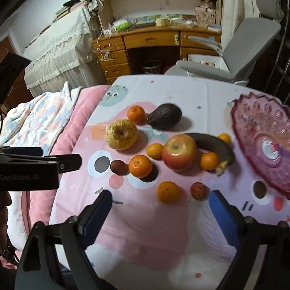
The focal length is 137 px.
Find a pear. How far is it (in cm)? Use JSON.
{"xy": [122, 137], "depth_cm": 26.5}
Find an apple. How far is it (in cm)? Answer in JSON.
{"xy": [179, 151], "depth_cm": 22.9}
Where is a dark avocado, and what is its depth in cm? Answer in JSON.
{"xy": [165, 116], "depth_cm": 28.1}
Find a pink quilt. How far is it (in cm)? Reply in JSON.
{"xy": [70, 133], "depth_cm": 53.4}
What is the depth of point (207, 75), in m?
0.43
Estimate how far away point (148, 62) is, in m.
1.33
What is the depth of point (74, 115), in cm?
59.2
